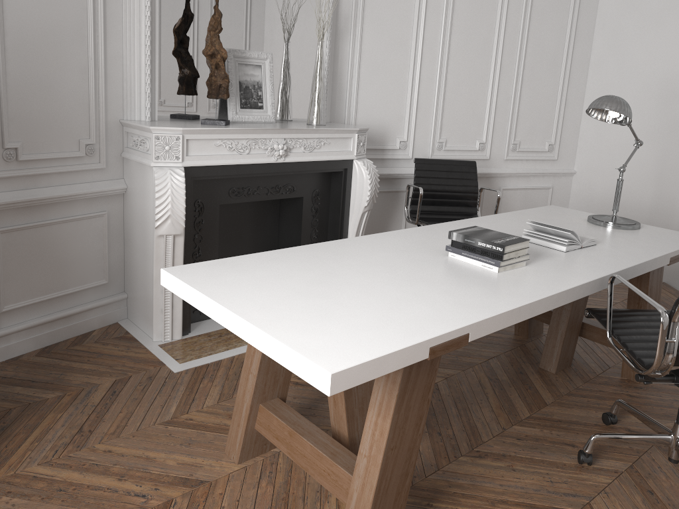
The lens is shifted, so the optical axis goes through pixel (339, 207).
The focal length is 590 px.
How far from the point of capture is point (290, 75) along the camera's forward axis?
3813 millimetres

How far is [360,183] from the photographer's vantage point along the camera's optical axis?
380 cm

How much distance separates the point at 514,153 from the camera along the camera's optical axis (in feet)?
16.3

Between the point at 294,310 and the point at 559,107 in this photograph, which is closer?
the point at 294,310

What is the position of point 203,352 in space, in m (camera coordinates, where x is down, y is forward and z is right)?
(0.75, 3.04, -0.71)

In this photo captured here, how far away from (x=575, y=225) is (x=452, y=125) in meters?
1.70

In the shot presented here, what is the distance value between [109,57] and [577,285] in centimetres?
251

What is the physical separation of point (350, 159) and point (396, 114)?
820 millimetres

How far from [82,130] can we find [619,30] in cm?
426

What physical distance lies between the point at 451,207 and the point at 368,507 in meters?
2.86

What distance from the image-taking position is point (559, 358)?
306 cm

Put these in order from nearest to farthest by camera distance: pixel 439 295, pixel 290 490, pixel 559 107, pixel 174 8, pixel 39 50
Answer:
1. pixel 439 295
2. pixel 290 490
3. pixel 39 50
4. pixel 174 8
5. pixel 559 107

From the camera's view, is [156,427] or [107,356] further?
[107,356]

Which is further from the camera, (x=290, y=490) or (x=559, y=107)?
(x=559, y=107)

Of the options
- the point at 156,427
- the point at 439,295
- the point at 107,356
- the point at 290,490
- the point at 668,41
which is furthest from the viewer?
the point at 668,41

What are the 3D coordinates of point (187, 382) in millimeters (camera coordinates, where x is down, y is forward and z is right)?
(819, 2739, -708)

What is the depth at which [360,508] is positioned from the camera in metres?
1.72

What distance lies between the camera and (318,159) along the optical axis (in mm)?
3586

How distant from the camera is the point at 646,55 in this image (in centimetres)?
476

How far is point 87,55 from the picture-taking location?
2.96 meters

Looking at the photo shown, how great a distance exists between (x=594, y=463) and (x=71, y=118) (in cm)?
284

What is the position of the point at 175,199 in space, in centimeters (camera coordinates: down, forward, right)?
(-4, 291, -81)

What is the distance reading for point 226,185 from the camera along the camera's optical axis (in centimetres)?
336
